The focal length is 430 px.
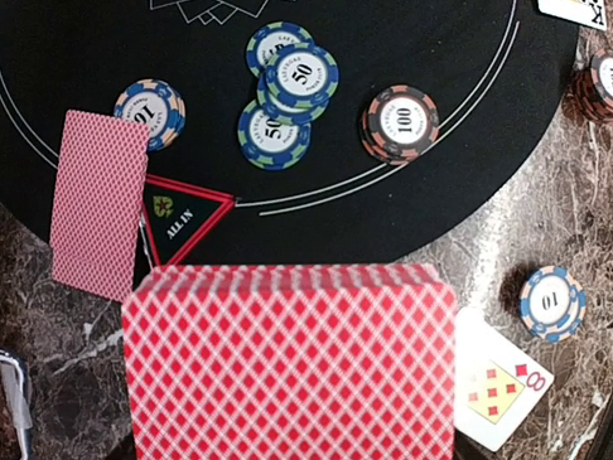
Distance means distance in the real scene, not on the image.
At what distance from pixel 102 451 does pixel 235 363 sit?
250 millimetres

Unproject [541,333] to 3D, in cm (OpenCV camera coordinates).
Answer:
(13.7, 6.0, 22.3)

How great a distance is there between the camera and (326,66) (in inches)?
8.87

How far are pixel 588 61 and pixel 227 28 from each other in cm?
23.6

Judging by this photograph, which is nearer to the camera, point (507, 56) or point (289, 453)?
point (289, 453)

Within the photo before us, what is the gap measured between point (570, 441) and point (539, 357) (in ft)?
0.257

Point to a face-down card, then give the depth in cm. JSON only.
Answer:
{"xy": [101, 201], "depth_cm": 22.9}

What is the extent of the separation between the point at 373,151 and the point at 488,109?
7.6cm

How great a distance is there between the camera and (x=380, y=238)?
0.237 meters

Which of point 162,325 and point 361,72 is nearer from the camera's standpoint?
point 162,325

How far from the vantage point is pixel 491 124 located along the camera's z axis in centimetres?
23.3

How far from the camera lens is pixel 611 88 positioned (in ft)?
0.675

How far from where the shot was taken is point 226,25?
9.26 inches

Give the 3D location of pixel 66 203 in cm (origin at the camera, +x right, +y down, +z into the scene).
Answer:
(-14.5, -1.6, 23.4)

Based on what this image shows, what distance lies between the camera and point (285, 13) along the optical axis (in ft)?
0.768

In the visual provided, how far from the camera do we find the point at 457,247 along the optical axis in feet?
0.783

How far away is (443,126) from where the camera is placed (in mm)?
234

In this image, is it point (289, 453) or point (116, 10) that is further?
point (116, 10)
